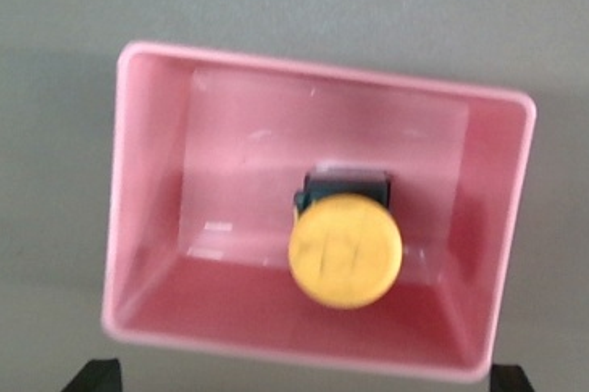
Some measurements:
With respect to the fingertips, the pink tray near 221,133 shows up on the left side of the frame.
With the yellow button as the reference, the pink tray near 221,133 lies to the left in the picture.
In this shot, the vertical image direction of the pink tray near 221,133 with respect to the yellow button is up.
